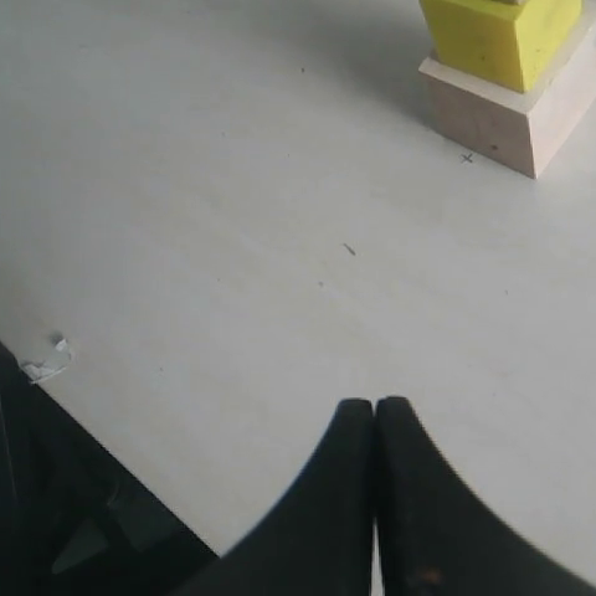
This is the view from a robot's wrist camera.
1. Could you work out how far sideways the hand has to go to line up with the yellow cube seen at (x=499, y=37) in cm?
Right 7.0cm.
2. Please check if the fingers are aligned to the base cube seen at (x=537, y=118) within 5cm. Write 1 for yes and 0 for no.
0
3. how about the yellow cube seen at (x=499, y=37), up or down from the gripper axis in the gripper cam?
Up.
4. What distance separates the base cube seen at (x=537, y=118) from the camera in cm?
About 36.1cm.
5. What forward advance puts the fingertips level with the yellow cube seen at (x=499, y=37) in cm?
About 24.0cm.
